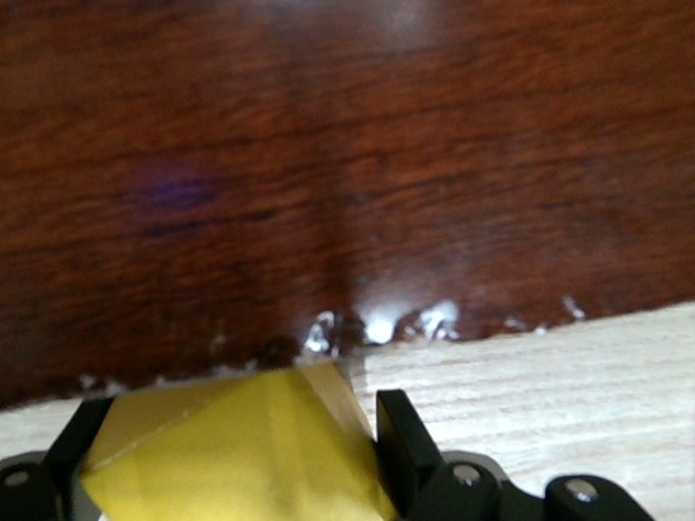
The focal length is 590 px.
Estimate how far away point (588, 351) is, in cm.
17.6
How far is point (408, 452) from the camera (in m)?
0.120
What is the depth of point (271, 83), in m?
0.072
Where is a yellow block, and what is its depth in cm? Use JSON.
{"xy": [253, 465], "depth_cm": 11.9}
